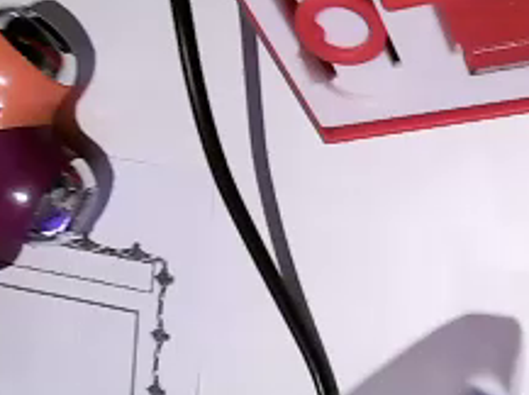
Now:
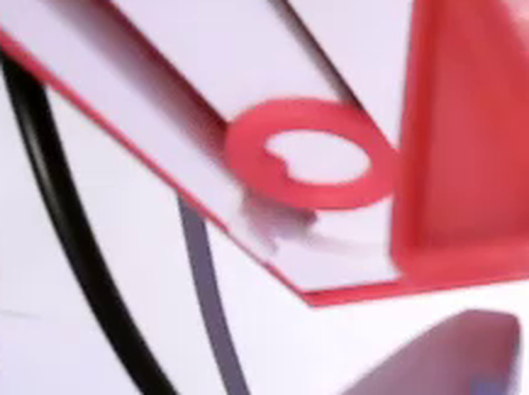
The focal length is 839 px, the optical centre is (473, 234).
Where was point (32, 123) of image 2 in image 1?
[181, 15]
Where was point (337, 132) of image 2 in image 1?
[353, 10]
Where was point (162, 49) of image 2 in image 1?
out of view
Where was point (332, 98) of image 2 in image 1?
out of view
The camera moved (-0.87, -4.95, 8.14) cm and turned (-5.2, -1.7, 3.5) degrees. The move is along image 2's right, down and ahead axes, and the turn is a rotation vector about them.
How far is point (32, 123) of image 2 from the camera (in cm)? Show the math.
Match in image 1: (181, 15)
Lens distortion: small
Without the rotation = (181, 15) rotated by (5.2, 1.7, -3.5) degrees = (186, -48)
Disparity in y = -48 - 123 = -171 px
Pixels from centre = -48 - 234 = -282 px
Depth = (focal length × move down - pixels from centre × move ahead) / disparity = (839 × (-4.95) - (-282) × 8.14) / (-171) = (-4153.05 - (-2295.48)) / (-171) = -1857.57 / (-171) = 10.9 cm
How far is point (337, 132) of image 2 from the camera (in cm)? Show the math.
Match in image 1: (353, 10)
Lens distortion: small
Without the rotation = (353, 10) rotated by (5.2, 1.7, -3.5) degrees = (359, -65)
Disparity in y = -65 - 132 = -197 px
Pixels from centre = -65 - 234 = -299 px
Depth = (focal length × move down - pixels from centre × move ahead) / disparity = (839 × (-4.95) - (-299) × 8.14) / (-197) = (-4153.05 - (-2433.86)) / (-197) = -1719.19 / (-197) = 8.7 cm
